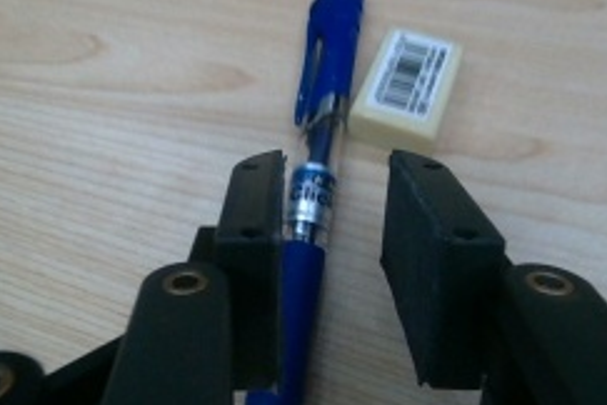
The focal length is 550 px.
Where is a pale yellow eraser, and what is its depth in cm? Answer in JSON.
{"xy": [405, 93], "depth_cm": 13.9}
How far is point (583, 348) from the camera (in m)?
0.059
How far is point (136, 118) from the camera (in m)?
0.158
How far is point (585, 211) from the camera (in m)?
0.134
